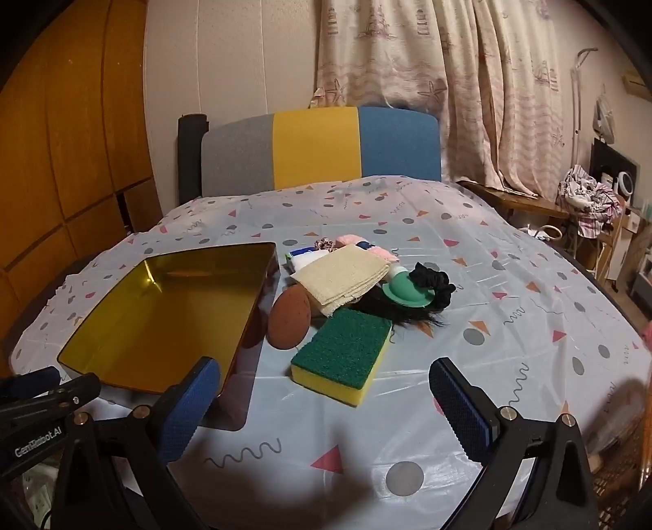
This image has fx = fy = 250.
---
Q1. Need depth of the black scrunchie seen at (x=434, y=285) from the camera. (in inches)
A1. 12.0

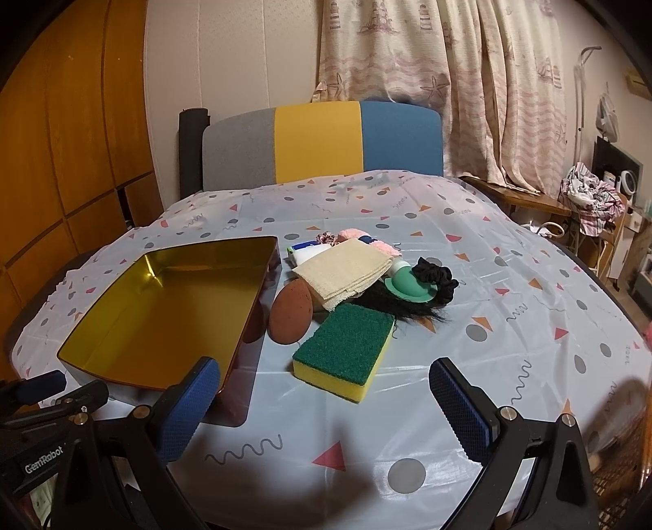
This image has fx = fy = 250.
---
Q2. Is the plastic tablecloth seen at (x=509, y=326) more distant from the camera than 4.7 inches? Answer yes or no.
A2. yes

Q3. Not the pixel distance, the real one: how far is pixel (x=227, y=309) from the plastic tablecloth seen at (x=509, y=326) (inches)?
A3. 15.2

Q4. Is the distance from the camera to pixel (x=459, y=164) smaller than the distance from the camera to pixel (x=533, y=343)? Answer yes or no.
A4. no

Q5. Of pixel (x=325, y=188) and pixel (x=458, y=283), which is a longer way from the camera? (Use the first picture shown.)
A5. pixel (x=325, y=188)

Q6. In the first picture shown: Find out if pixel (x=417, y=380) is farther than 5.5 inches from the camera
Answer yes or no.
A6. yes

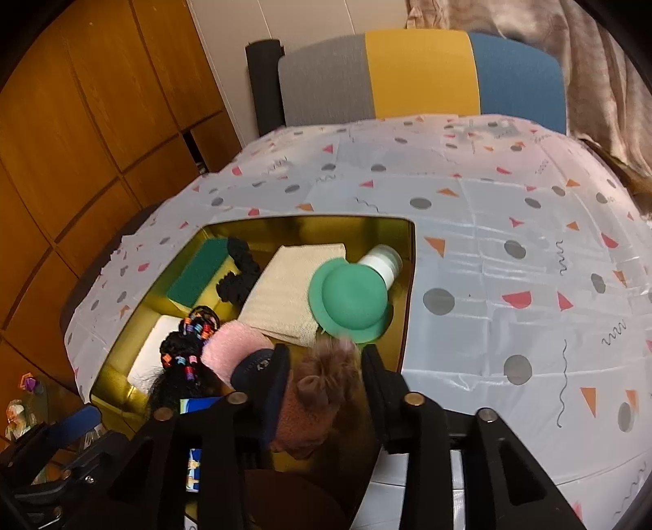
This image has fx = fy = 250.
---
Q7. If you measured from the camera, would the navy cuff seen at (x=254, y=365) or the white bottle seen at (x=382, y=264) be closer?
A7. navy cuff

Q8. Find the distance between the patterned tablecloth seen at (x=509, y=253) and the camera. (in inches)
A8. 9.1

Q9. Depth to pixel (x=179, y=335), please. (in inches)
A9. 8.2

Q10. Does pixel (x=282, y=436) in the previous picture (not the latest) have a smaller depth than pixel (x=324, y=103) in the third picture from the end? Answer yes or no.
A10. yes

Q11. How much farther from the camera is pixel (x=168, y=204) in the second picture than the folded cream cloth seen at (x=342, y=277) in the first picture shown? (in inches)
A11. 42.5

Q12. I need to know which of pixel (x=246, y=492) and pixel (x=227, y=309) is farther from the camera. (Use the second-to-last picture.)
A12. pixel (x=227, y=309)

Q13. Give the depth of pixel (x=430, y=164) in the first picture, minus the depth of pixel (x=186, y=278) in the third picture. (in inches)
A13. 27.1

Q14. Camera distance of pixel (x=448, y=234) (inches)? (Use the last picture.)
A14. 10.6

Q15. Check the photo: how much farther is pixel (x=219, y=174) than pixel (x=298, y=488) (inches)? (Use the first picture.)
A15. 34.6

